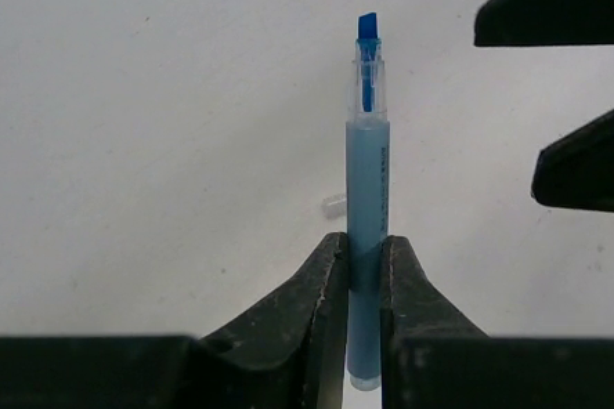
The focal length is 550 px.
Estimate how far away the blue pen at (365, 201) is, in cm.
13.8
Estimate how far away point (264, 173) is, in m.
0.39
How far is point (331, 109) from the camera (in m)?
0.42
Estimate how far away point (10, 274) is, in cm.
32.6
